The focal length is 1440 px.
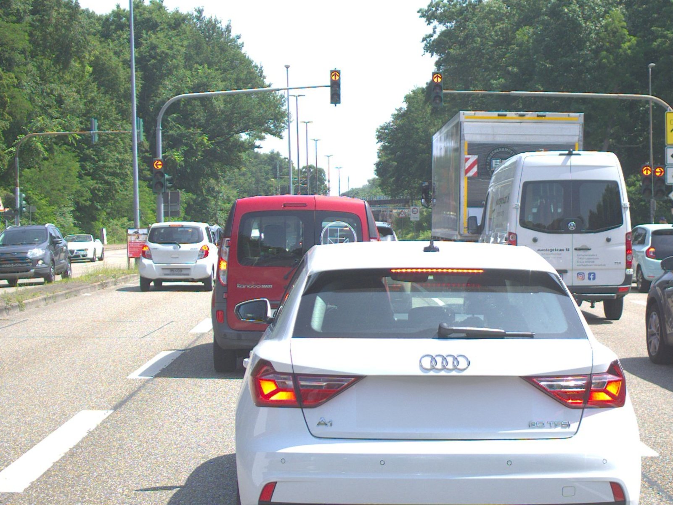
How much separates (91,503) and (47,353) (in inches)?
349

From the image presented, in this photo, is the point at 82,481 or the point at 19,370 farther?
the point at 19,370

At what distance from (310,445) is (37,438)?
488cm

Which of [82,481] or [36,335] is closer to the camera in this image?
[82,481]

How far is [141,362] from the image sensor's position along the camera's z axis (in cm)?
1558

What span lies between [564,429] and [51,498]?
10.9 ft

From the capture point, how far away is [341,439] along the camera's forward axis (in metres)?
5.71

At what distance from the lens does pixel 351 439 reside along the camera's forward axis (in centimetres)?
572

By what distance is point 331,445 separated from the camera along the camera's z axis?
5.73 meters

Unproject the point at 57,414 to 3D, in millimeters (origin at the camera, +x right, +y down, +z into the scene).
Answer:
(-2184, 1260, 11346)

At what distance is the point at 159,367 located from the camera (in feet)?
49.2

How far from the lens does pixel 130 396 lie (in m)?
12.5

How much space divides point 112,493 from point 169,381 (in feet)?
18.4

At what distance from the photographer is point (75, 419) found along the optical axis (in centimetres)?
1100

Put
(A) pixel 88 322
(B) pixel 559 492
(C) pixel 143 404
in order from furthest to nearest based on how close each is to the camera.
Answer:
(A) pixel 88 322, (C) pixel 143 404, (B) pixel 559 492

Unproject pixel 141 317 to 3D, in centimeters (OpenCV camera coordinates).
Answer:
(-304, 101, 2253)

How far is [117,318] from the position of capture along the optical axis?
73.3 feet

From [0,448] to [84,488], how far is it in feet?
5.20

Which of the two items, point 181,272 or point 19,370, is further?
point 181,272

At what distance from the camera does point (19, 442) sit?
986 centimetres

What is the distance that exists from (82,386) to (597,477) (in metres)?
8.33

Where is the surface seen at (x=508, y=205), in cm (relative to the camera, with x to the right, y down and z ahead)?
(291, -79, 2427)

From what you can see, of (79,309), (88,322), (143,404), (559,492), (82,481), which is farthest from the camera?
(79,309)
